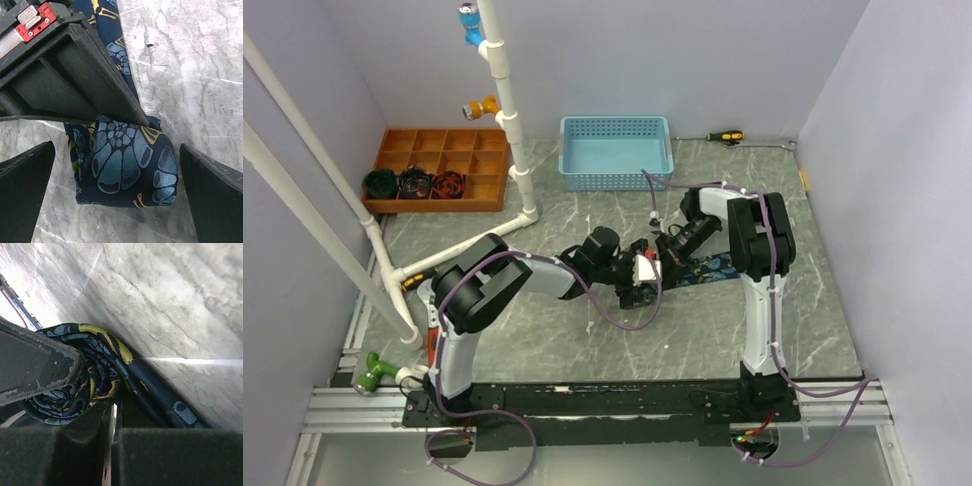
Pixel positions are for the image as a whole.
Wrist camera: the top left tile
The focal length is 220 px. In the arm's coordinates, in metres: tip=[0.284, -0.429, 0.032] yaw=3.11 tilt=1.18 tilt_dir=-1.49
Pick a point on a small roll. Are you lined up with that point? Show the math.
Small roll: at (129, 162)
Spot straight below the gripper: (116, 148)
Error right in the image ~ 0.013 m
Error up in the image ~ -0.012 m
Image right, in the arm's axes = (cos(yaw), sin(yaw)) = (cos(3.11), sin(3.11)) = (-1.000, 0.032)
Image up, in the arm's axes = (-sin(yaw), cos(yaw)) = (-0.032, -1.000)
Move = error right * image right + error up * image up = 0.013 * (-1.000, 0.032) + (-0.012) * (-0.032, -1.000) = (-0.013, 0.012) m
New position = tip + move = (0.284, -0.429) + (-0.013, 0.012) = (0.271, -0.417) m
Distance to move = sqrt((-0.013)**2 + 0.012**2) = 0.018 m
Lined up (within 0.02 m)? 0.018 < 0.02, so yes
